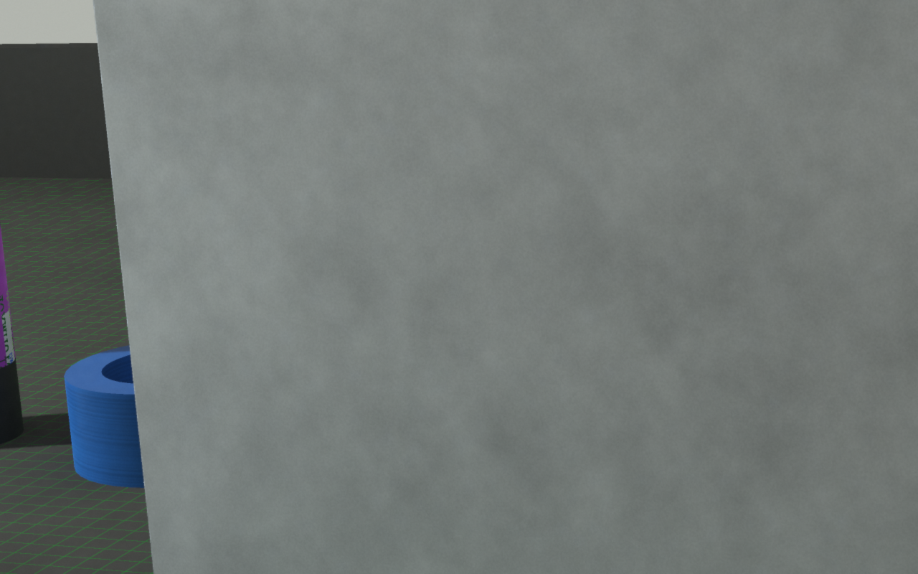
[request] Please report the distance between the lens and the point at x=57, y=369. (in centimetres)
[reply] From the lens, the point at x=57, y=369 is about 176.5 cm away.
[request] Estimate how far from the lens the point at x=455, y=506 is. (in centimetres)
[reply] From where the picture was taken, the point at x=455, y=506 is about 117.5 cm away.
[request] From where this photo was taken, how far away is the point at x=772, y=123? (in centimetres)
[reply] The distance from the camera to the point at x=772, y=123 is 105.4 cm.
